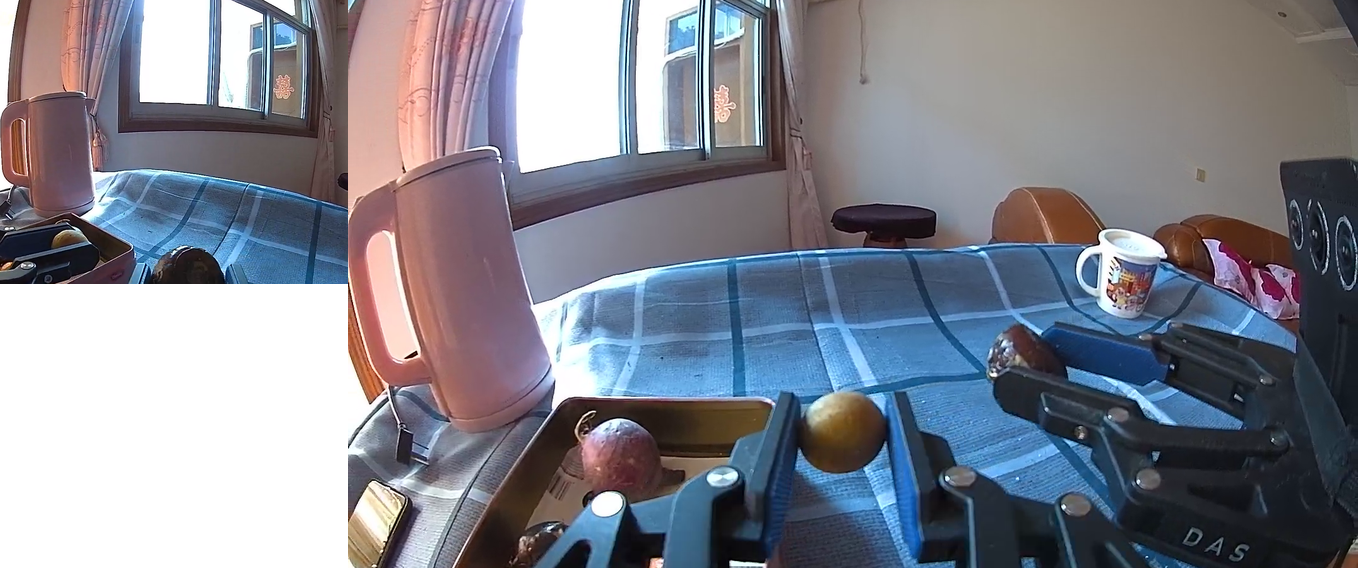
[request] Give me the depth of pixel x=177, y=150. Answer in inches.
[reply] Around 55.4 in.
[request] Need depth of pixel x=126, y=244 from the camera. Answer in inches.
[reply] Around 9.5 in.
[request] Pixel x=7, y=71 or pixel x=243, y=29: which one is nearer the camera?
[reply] Pixel x=7, y=71.
